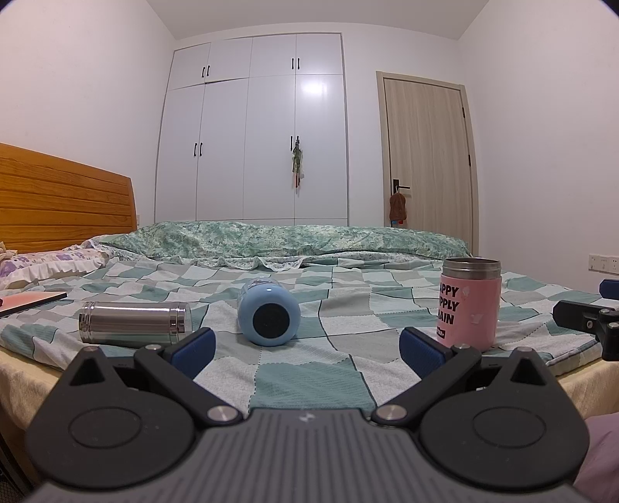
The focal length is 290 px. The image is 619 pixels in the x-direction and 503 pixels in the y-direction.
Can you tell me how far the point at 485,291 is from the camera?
0.929ft

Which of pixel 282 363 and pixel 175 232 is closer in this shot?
pixel 282 363

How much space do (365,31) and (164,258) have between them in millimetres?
2734

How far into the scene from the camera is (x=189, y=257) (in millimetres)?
1144

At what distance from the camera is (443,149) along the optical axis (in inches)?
88.62

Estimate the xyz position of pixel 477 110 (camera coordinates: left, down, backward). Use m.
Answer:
(-1.584, -1.390, -2.116)

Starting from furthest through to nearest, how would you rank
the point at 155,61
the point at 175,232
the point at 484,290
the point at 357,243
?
the point at 155,61 > the point at 175,232 > the point at 357,243 > the point at 484,290

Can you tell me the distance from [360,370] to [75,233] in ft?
5.483

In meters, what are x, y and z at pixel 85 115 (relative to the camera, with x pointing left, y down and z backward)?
(1.428, -0.910, -1.265)

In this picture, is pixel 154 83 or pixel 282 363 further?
pixel 154 83

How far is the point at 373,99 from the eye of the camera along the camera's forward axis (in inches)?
87.69

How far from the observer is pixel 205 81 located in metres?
2.234

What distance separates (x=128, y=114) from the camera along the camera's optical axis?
1.752m

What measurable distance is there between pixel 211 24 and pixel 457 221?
3.058 m

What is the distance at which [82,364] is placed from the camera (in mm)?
68

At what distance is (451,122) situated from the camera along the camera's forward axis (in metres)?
2.227

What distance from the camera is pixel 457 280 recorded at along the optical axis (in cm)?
30.1

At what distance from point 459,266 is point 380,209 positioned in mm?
2086

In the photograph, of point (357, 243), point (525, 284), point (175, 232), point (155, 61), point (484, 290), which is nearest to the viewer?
point (484, 290)

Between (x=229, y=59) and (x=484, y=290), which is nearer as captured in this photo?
(x=484, y=290)

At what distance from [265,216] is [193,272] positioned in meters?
1.451

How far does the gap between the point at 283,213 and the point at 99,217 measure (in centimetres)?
140.7

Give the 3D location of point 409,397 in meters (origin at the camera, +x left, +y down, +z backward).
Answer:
(-0.026, 0.037, -0.066)
